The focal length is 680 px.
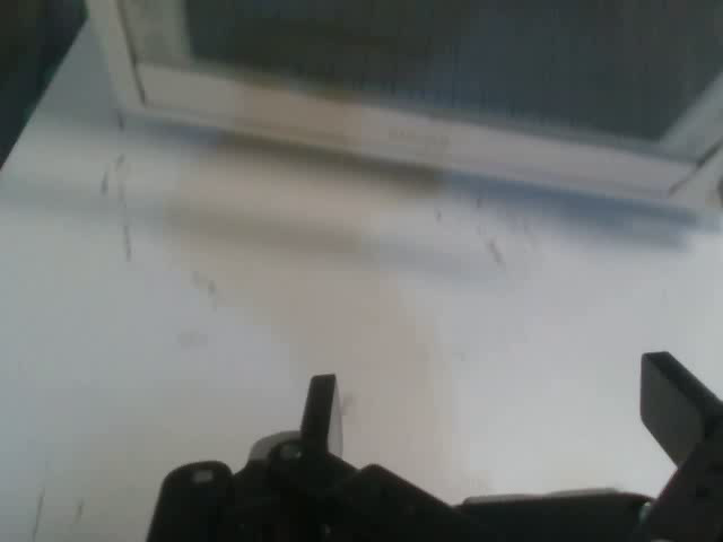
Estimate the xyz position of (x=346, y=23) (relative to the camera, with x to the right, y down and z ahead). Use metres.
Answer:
(-0.010, -0.148, 0.411)

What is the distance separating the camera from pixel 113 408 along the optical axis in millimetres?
419

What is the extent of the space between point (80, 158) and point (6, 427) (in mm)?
185

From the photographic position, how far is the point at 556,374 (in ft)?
1.557

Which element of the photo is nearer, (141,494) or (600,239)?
(141,494)

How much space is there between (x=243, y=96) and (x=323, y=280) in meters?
0.133

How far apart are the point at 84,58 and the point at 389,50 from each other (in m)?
0.236

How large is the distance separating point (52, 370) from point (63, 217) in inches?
4.11

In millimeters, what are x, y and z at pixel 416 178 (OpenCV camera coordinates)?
(41, -69, 513)

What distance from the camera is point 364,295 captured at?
1.551ft

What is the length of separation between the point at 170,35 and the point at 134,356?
197mm

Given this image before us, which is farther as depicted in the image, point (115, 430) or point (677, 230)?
point (677, 230)

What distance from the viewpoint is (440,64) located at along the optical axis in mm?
429

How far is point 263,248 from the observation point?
1.551ft

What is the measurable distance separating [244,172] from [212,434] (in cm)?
18.6

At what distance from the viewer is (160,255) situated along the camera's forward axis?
1.509 ft

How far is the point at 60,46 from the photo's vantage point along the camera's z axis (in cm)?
50.9

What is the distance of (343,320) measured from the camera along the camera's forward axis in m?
0.464

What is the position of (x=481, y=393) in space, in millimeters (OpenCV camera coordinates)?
(80, 83, 460)

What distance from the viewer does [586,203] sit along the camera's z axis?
529mm
